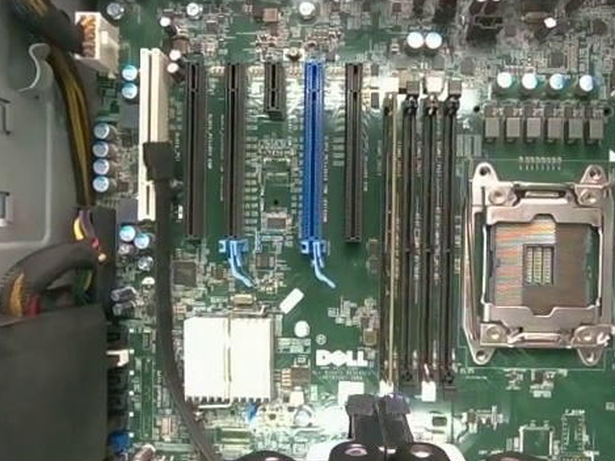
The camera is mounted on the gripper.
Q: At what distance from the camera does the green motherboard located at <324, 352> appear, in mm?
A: It's roughly 266 mm from the lens.
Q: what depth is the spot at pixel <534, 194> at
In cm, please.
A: Roughly 25.3 cm from the viewpoint.
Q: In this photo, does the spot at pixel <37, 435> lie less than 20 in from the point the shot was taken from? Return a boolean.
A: true
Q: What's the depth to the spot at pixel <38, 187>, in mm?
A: Close to 247 mm.
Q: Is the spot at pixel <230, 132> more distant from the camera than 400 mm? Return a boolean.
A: false
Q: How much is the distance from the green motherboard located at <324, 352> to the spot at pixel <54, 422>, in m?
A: About 0.123 m.
